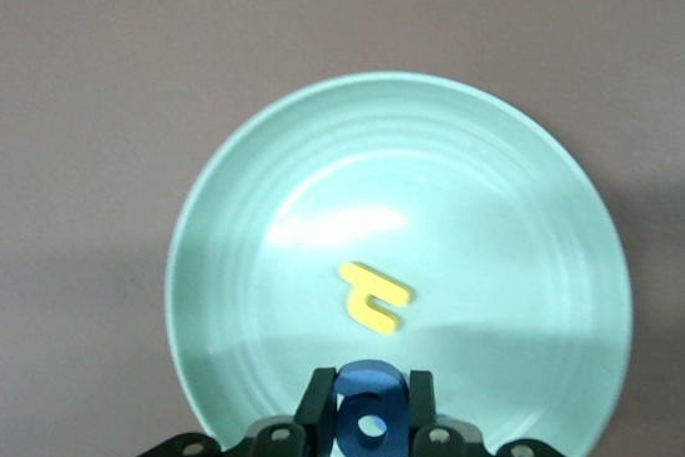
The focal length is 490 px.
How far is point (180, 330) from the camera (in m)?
0.222
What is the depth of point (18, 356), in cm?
26.6
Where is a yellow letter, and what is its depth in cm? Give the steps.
Position in the image: (373, 296)
Opposite edges: (357, 321), (380, 274)
Size in pixels = sqrt((380 - 357)^2 + (321 - 274)^2) = 52 px
Physical size: about 2.5 cm
Distance from the camera = focal length * physical size / size in pixels = 490 * 2.5 / 52 = 23.6 cm
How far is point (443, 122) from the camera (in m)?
0.211
